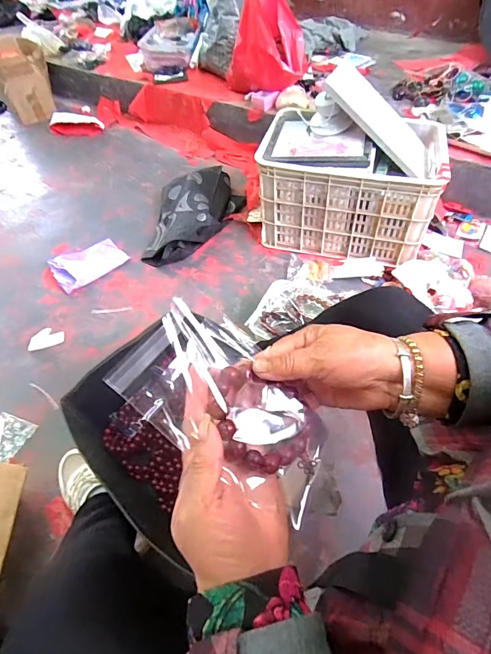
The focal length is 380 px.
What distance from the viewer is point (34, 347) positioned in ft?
3.355

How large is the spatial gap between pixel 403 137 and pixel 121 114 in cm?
147.7

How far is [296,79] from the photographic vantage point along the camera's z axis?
1.376 meters

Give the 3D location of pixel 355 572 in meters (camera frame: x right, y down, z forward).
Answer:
(0.091, 0.198, 0.321)

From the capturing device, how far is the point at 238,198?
1.355m

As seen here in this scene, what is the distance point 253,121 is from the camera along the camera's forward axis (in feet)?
4.937

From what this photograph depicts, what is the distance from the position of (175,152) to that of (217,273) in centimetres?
81.0

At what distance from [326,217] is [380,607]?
941 mm

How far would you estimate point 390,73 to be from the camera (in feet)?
5.160

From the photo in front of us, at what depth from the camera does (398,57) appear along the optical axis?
5.656ft

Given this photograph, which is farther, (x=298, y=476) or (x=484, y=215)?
(x=484, y=215)

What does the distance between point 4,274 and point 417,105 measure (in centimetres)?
158.8

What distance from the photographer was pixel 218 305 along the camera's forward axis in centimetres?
105.7

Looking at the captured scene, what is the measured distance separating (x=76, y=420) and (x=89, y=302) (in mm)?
456

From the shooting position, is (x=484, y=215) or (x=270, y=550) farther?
(x=484, y=215)

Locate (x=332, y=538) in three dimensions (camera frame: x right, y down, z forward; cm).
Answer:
(16.8, 39.5, 74.3)

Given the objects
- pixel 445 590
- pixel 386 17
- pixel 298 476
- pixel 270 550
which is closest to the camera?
pixel 445 590

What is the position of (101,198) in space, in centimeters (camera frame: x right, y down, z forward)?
(-55.9, -51.2, 147.7)

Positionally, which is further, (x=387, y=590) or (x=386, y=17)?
(x=386, y=17)

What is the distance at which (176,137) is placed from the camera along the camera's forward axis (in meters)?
1.769

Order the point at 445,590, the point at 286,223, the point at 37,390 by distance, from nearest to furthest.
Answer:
the point at 445,590 < the point at 37,390 < the point at 286,223

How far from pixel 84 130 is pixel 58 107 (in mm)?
407

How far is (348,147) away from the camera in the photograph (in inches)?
37.06
